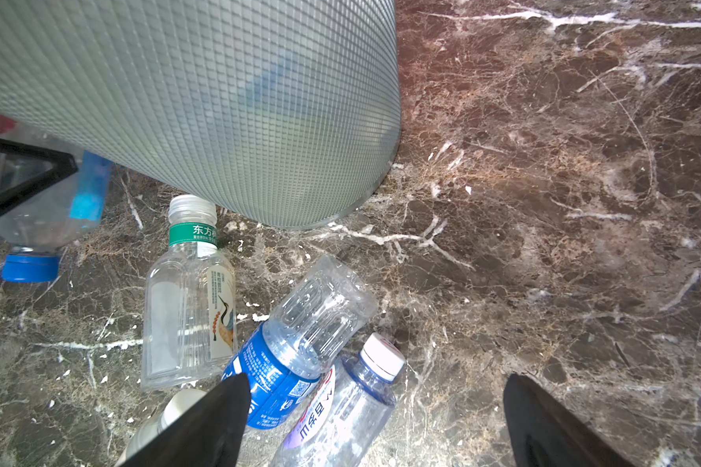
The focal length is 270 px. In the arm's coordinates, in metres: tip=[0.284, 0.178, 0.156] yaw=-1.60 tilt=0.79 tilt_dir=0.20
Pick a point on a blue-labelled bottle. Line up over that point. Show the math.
Blue-labelled bottle: at (290, 351)
Where the gripper would land: (410, 351)
Error right in the image: about -0.079 m
Error up in the image: about 0.005 m
Image right, in the arm's axes = (cos(yaw), sin(yaw)) = (cos(-1.60), sin(-1.60)) = (-0.029, -1.000)
Image up, in the arm's axes = (-sin(yaw), cos(yaw)) = (1.000, -0.029)
Move = error right * image right + error up * image up = -0.079 * (-0.029, -1.000) + 0.005 * (1.000, -0.029) = (0.007, 0.079) m
New position = tip + move = (0.284, 0.178) + (0.007, 0.079) = (0.291, 0.257) m
Length of the move = sqrt(0.007^2 + 0.079^2) = 0.079 m
Lined up before moving (within 0.02 m)? 0.079 >= 0.02, so no
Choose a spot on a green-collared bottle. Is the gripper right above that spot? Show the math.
Green-collared bottle: at (190, 315)
Where the gripper would land: (410, 351)
Error right in the image: about -0.174 m
Error up in the image: about 0.029 m
Image right, in the arm's axes = (cos(yaw), sin(yaw)) = (cos(-1.60), sin(-1.60)) = (-0.029, -1.000)
Image up, in the arm's axes = (-sin(yaw), cos(yaw)) = (1.000, -0.029)
Move = error right * image right + error up * image up = -0.174 * (-0.029, -1.000) + 0.029 * (1.000, -0.029) = (0.034, 0.173) m
New position = tip + move = (0.284, 0.178) + (0.034, 0.173) = (0.318, 0.351) m
Length of the move = sqrt(0.034^2 + 0.173^2) = 0.176 m
Lined up (within 0.02 m)? 0.176 >= 0.02, so no
